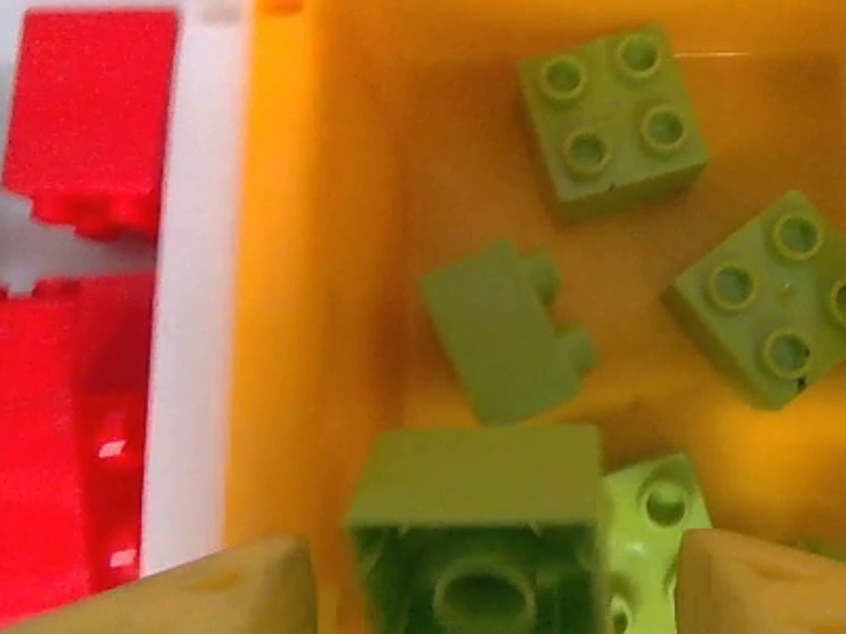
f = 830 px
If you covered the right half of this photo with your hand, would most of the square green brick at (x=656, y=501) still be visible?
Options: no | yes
no
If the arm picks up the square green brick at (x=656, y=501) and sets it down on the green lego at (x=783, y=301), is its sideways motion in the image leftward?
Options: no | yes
no
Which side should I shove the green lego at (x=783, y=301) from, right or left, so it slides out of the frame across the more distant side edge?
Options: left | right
right
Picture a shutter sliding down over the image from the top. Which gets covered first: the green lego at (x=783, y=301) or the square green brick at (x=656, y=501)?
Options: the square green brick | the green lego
the green lego
